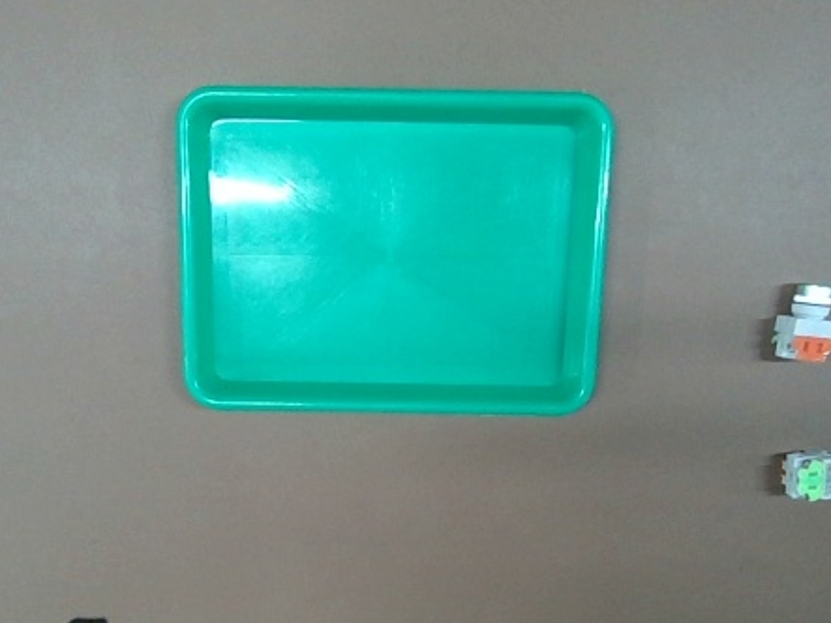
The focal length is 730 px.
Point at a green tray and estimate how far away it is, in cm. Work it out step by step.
Pixel: (394, 246)
Edges: (180, 246), (602, 254)
Size in pixels = √((602 - 180)² + (254 - 246)²) = 422 px
Actual size ≈ 33.6 cm
Distance = focal length · actual size / size in pixels = 730 · 33.6 / 422 = 58.1 cm
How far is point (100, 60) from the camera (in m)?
0.570
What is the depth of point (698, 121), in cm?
58.0
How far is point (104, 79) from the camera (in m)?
0.573
